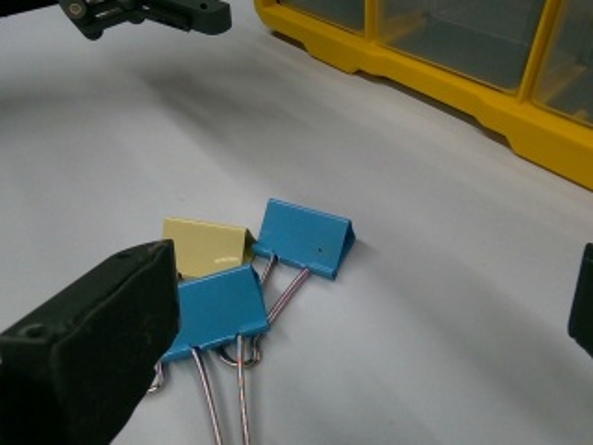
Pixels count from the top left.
Input: how far away is the spot at pixel (428, 373) from the camera in this shot
Use cm.
Output: 14.6
Input: Which object lies further away from the lens, the spot at pixel (343, 395) or the spot at pixel (367, 65)?
Output: spot at pixel (367, 65)
Input: Say the depth of the spot at pixel (2, 180). Use cm.
Output: 27.1
Input: Tell me if the spot at pixel (406, 130) is nearer to the camera than 50 cm.
Output: Yes.
Input: Say the depth of the spot at pixel (47, 119). Use cm.
Output: 32.0
Input: Taking depth into account, what's the distance between the spot at pixel (47, 119) and the spot at pixel (406, 130) (cm)?
Output: 26.7
Input: Please tell me the depth of the spot at pixel (299, 330) as seen from the camera. Use cm.
Output: 16.7
